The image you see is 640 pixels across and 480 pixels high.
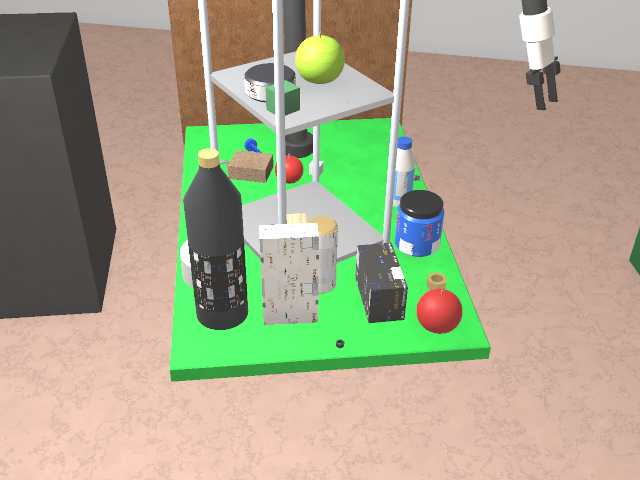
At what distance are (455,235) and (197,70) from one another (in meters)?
1.479

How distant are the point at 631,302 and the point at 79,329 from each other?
6.121 ft

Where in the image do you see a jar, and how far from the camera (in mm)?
[419, 223], 1373 mm

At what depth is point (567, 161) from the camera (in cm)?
338.0

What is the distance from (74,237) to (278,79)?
144.7 cm

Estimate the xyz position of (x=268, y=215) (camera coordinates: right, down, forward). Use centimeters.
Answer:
(-10.2, -4.9, 151.0)

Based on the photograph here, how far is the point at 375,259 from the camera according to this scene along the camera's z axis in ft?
4.262

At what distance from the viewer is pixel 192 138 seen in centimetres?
177.5

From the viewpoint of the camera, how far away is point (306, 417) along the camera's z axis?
220.7cm

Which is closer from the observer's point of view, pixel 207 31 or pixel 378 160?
pixel 207 31

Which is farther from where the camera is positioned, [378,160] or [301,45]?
[378,160]

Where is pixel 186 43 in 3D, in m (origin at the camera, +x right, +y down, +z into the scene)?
(-0.298, -0.438, 1.699)

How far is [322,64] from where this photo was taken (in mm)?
1254

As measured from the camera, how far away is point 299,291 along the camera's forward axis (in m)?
1.234

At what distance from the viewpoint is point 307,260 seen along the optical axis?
119.7 cm

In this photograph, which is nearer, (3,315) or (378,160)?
(378,160)

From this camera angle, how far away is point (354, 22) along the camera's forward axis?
1.712 meters

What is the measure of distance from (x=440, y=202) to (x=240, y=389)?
1.135 m
